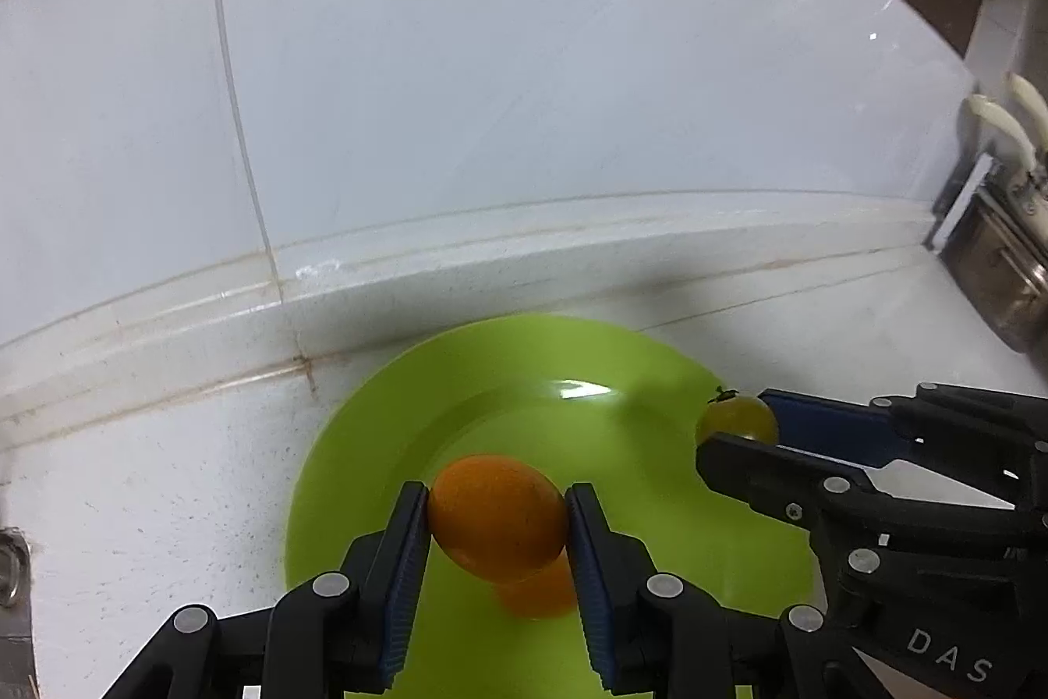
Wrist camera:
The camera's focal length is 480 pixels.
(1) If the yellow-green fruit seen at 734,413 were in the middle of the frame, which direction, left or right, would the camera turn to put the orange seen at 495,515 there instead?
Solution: left
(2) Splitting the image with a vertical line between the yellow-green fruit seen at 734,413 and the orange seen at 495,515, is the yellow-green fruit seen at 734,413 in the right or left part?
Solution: right
